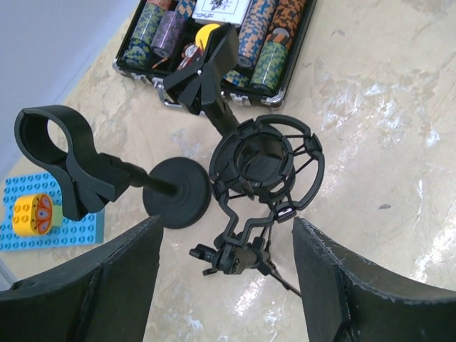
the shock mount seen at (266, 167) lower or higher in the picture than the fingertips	Higher.
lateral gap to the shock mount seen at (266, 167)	0.03 m right.
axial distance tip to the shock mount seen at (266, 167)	0.10 m.
